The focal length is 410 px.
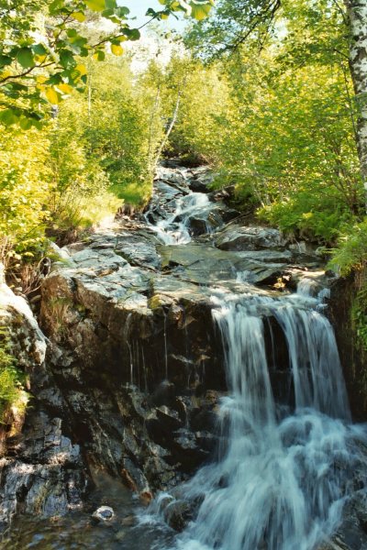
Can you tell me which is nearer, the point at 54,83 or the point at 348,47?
the point at 54,83

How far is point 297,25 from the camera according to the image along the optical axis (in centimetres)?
929

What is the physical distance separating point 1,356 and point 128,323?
7.83 feet

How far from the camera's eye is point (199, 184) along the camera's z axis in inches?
901

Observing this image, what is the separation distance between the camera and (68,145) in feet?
41.1

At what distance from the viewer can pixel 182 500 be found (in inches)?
273

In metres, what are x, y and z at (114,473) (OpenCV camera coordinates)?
(-1.28, 3.66, 7.61)

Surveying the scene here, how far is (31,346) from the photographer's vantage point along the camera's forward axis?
8.05 m

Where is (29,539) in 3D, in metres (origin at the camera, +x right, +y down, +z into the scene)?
(-2.25, 3.88, 6.06)

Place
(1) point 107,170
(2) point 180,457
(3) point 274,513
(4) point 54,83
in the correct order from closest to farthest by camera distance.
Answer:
(4) point 54,83
(3) point 274,513
(2) point 180,457
(1) point 107,170

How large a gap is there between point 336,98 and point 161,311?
18.7ft

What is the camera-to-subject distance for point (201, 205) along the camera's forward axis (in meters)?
19.2

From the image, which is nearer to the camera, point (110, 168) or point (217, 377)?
point (217, 377)

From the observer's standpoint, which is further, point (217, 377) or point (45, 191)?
point (45, 191)

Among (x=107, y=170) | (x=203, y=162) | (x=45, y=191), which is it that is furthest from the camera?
(x=203, y=162)

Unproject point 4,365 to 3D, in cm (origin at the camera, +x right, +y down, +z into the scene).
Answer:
(-332, 167, 765)

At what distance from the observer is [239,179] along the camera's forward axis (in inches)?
632

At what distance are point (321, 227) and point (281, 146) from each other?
2560 mm

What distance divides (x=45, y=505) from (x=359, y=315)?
6.28 metres

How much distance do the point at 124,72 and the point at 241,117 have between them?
90.2ft

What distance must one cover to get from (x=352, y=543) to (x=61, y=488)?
463 cm

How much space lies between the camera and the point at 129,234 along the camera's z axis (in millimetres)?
14523

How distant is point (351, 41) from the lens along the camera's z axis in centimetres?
742
